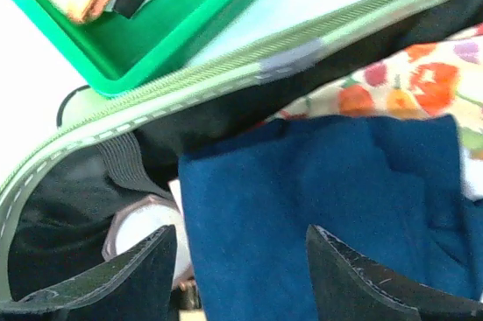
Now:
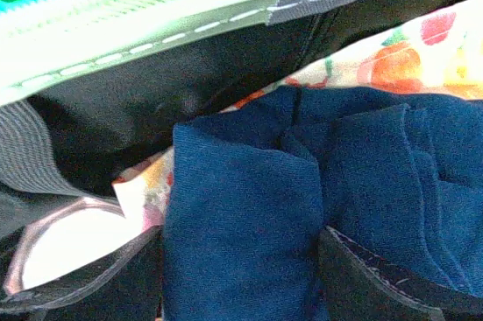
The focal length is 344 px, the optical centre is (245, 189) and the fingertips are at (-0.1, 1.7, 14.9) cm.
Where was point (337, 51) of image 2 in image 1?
[310, 92]
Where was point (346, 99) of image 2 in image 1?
[317, 126]
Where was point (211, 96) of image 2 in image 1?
[230, 127]
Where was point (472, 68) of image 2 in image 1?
[406, 99]
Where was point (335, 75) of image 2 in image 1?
[313, 108]
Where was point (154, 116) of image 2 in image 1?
[196, 140]
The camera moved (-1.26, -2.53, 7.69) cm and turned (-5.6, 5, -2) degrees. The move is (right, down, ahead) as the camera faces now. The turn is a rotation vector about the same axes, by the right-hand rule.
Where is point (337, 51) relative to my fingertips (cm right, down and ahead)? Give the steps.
In image 1: (310, 92)
Lens distortion: small
With the camera's turn undone = (310, 92) rotated by (5.6, -5, 2) degrees = (285, 58)
Parallax in x = 285 − 337 = -52 px
Pixels from centre = 285 − 245 = 40 px
Depth = (focal length × move right − pixels from centre × move ahead) ÷ parallax = (344 × (-1.26) − 40 × 7.69) ÷ (-52) = (-433.44 − 307.6) ÷ (-52) = -741.04 ÷ (-52) = 14.3 cm
Right of the camera = (x − centre x) × depth ÷ focal length = (337 − 245) × 14.3 ÷ 344 = 3.8 cm
Down from the camera = (y − centre y) × depth ÷ focal length = (51 − 189) × 14.3 ÷ 344 = -5.7 cm
From the fingertips = (right, down, depth) − fingertips = (3.8, -5.7, 14.3) − (-0.1, 1.7, 14.9) = (3.9, -7.4, -0.6) cm
Between the fingers? no
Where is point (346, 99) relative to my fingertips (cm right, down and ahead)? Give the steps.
In image 1: (317, 126)
Lens distortion: small
With the camera's turn undone = (317, 126) rotated by (5.6, -5, 2) degrees = (290, 94)
Parallax in x = 290 − 346 = -56 px
Pixels from centre = 290 − 245 = 45 px
Depth = (focal length × move right − pixels from centre × move ahead) ÷ parallax = (344 × (-1.26) − 45 × 7.69) ÷ (-56) = (-433.44 − 346.05) ÷ (-56) = -779.49 ÷ (-56) = 13.9 cm
Right of the camera = (x − centre x) × depth ÷ focal length = (346 − 245) × 13.9 ÷ 344 = 4.1 cm
Down from the camera = (y − centre y) × depth ÷ focal length = (99 − 189) × 13.9 ÷ 344 = -3.6 cm
From the fingertips = (right, down, depth) − fingertips = (4.1, -3.6, 13.9) − (-0.1, 1.7, 14.9) = (4.2, -5.3, -1.0) cm
Between the fingers? no
